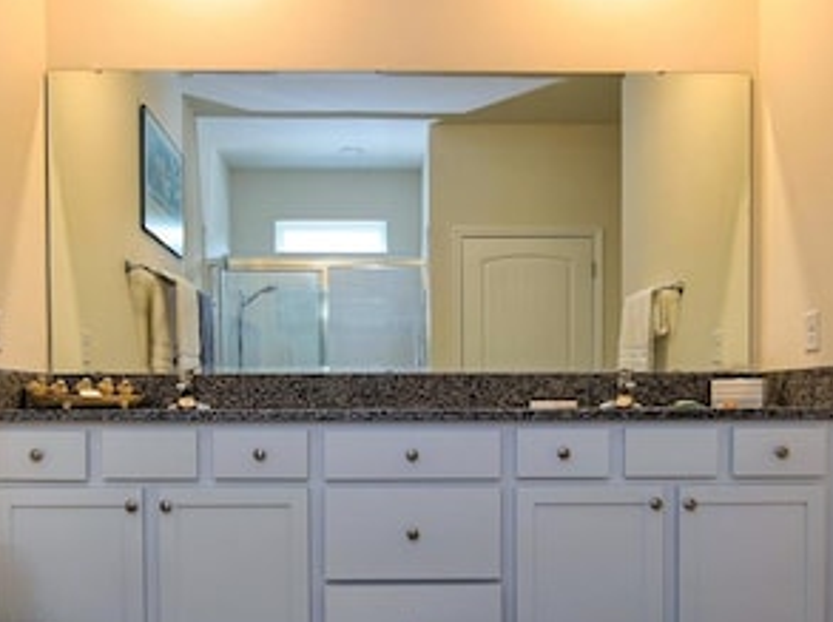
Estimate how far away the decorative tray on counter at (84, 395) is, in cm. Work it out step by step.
Opposite edges: (21, 392), (144, 392)
Physical size: about 37.3 cm
Apparent size = 144 - 21 = 123 px
Focal length: about 740 px
Depth = focal length * physical size / apparent size = 740 * 37.3 / 123 = 224.4 cm
